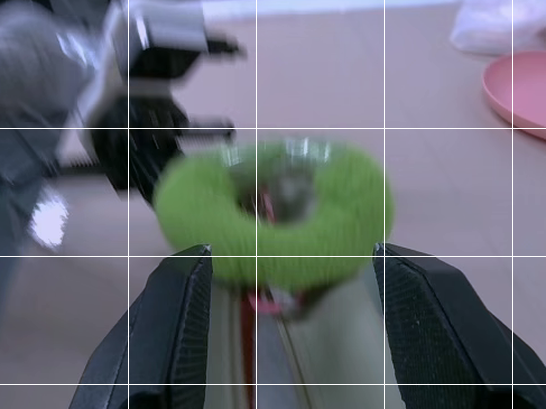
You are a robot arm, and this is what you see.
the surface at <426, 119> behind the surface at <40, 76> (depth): 210 millimeters
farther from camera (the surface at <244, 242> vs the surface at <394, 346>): the surface at <244, 242>
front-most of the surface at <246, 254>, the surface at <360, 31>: the surface at <246, 254>
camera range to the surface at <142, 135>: 240 millimeters
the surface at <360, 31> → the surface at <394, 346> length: 646 millimeters
